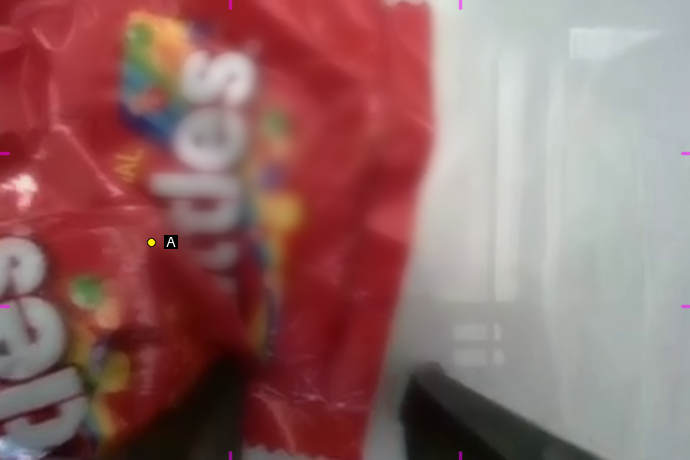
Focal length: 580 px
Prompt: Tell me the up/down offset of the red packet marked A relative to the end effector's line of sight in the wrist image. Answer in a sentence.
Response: In the end effector frame, the vertical misalignment between the approach axis and the red packet marked A is 1.3 inches up.

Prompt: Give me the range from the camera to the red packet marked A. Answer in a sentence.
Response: Looking through the camera, the red packet marked A is about 3.5 inches away.

